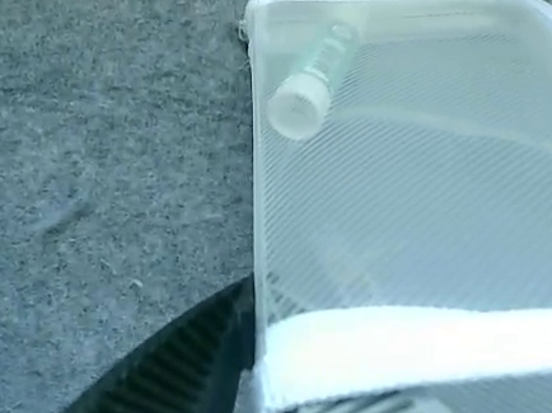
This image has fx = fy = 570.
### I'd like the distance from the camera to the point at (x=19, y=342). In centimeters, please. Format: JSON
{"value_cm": 27.6}

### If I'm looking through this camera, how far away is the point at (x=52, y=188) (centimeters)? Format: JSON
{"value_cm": 27.3}

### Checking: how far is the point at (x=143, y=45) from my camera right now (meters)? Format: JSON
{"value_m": 0.269}

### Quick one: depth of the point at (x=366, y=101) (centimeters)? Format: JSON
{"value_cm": 24.5}

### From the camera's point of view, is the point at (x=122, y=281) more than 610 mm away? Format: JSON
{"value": false}

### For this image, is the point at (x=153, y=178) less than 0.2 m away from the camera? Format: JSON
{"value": false}

